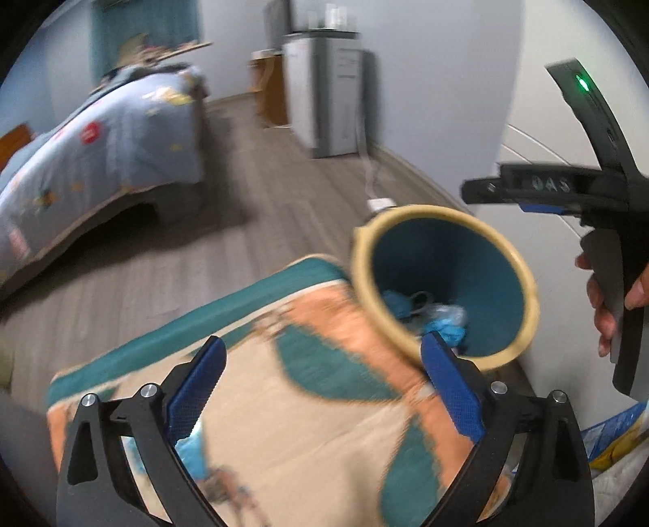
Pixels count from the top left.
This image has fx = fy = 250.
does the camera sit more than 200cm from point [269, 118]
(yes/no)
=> no
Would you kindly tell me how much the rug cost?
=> Sorry, the photo can't show that.
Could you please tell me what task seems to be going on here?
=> Someone seems to be using hand-held grippers to tidy up rubbish into a bin.
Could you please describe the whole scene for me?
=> This is a bedroom with a wood-look floor, a bed with a light blue patterned cover on the left, and a grey and white cabinet by the far wall. In front are a colourful rug and a bin with a yellowish rim and some blue scraps inside. Dark gripper jaws with blue pads reach in from the bottom, and a hand holds another dark device on the right.
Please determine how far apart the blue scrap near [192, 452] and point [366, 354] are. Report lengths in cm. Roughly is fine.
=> approximately 20cm
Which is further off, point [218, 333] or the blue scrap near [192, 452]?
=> point [218, 333]
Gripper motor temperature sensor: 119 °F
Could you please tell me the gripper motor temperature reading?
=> The gripper motor temperature reads 119 °F.
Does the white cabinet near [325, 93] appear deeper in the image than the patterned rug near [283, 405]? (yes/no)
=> yes
